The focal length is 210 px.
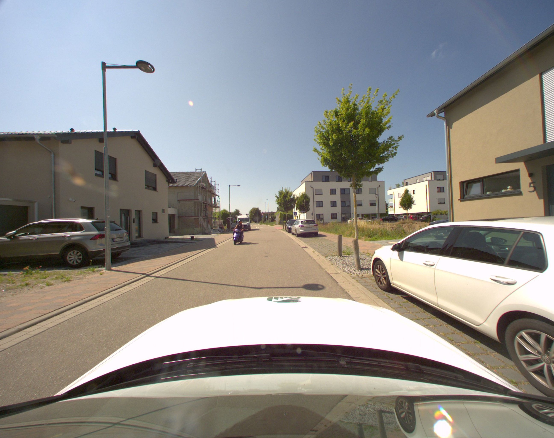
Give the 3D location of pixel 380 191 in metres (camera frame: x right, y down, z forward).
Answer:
(23.75, -6.18, 49.24)

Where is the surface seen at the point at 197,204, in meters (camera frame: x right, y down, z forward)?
(-11.03, -1.69, 27.56)

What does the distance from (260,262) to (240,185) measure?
22909mm

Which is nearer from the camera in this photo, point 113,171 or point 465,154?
point 465,154

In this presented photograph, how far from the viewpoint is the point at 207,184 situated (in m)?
28.5

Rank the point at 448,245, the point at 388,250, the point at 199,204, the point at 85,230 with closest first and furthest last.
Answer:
the point at 448,245 < the point at 388,250 < the point at 85,230 < the point at 199,204

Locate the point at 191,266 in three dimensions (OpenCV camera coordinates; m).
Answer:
(-3.00, 1.63, 6.98)

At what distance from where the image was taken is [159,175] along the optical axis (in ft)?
58.1

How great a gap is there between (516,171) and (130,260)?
14.2 m

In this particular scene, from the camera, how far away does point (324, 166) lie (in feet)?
25.8

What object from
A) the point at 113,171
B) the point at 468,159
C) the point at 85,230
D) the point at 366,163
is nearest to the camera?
the point at 366,163

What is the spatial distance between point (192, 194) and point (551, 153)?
27.6 m

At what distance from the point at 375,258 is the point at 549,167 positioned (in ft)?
21.3

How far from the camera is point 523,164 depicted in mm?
6697

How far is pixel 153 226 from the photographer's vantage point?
16533mm

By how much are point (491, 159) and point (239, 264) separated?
394 inches

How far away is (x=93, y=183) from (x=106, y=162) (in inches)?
257

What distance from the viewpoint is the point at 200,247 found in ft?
38.7

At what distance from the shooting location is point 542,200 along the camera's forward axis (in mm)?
6295

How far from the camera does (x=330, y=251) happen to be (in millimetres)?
9547

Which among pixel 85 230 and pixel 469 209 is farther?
pixel 469 209

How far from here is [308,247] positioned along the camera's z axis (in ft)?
36.8
